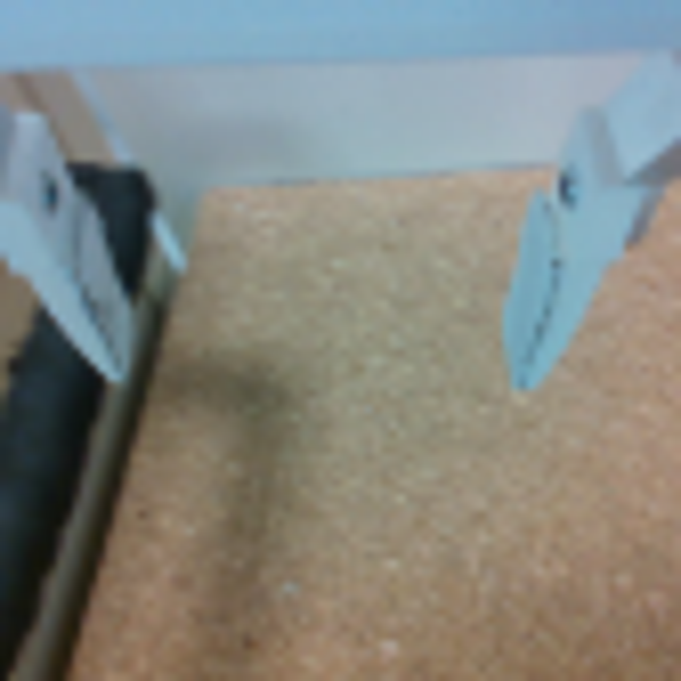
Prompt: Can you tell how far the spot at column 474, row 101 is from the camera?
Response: 45.4 cm

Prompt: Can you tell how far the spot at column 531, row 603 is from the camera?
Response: 36.0 cm

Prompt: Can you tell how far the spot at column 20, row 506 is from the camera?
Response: 24.8 cm

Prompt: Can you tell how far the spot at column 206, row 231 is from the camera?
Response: 50.7 cm

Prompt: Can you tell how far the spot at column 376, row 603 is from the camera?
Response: 37.3 cm

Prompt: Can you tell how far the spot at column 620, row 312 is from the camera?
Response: 42.8 cm

